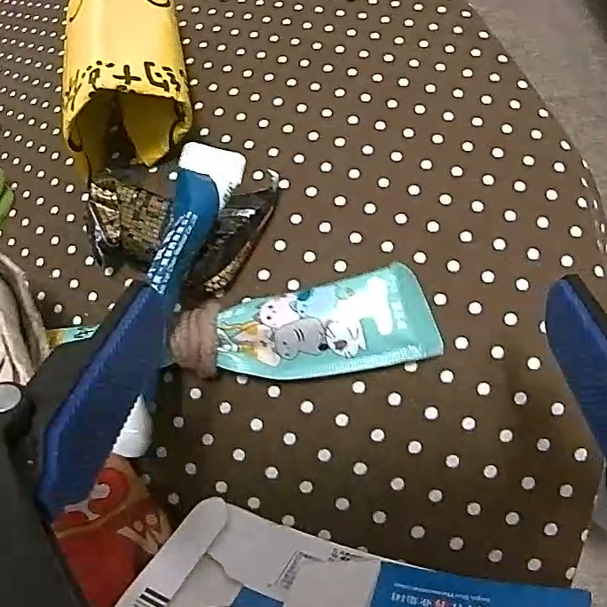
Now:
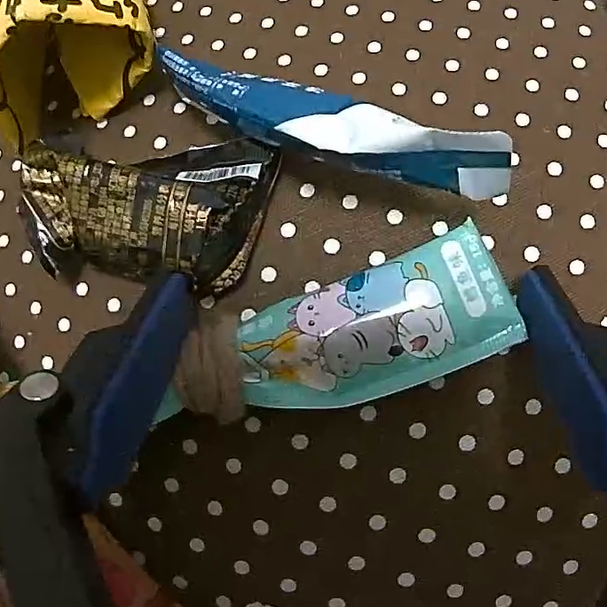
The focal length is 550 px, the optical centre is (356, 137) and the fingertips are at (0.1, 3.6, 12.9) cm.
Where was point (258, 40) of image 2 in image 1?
[270, 113]
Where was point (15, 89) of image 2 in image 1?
[88, 137]
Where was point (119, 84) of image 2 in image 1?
[166, 140]
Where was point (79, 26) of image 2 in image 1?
[139, 95]
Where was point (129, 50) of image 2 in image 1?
[173, 115]
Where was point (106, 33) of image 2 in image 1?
[158, 102]
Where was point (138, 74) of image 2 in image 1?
[180, 133]
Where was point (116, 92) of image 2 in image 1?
[163, 146]
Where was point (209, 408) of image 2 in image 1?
[191, 364]
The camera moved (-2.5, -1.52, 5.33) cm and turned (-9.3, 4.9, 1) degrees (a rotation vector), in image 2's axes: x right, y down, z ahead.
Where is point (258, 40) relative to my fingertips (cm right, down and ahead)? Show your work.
Match in image 1: (270, 113)
Lens distortion: small
Without the rotation = (270, 113) rotated by (9.3, -4.9, -1) degrees = (217, 23)
Shift in x = 217 − 258 = -41 px
Pixels from centre = 217 − 356 = -139 px
Depth = (focal length × move right − pixels from centre × move ahead) ÷ shift = (550 × (-2.5) − (-139) × 5.33) ÷ (-41) = (-1375 − (-740.87)) ÷ (-41) = -634.13 ÷ (-41) = 15.5 cm
Right of the camera = (x − centre x) × depth ÷ focal length = (258 − 356) × 15.5 ÷ 550 = -2.8 cm
Down from the camera = (y − centre y) × depth ÷ focal length = (40 − 137) × 15.5 ÷ 550 = -2.7 cm
Offset = (right, down, depth) − fingertips = (-2.8, -2.7, 15.5) − (0.1, 3.6, 12.9) = (-2.9, -6.3, 2.6) cm
Is that point where the fingertips would close? no
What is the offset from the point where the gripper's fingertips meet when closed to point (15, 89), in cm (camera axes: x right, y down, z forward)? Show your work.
Match in image 1: (88, 137)
Lens distortion: too large to triangulate
Depth ≈ 13.7 cm
Right of the camera ≈ -9.9 cm
Down from the camera ≈ -1.4 cm
Offset = (right, down, depth) − fingertips = (-9.9, -1.4, 13.7) − (0.1, 3.6, 12.9) = (-10.0, -5.0, 0.8) cm
Is that point where the fingertips would close? no
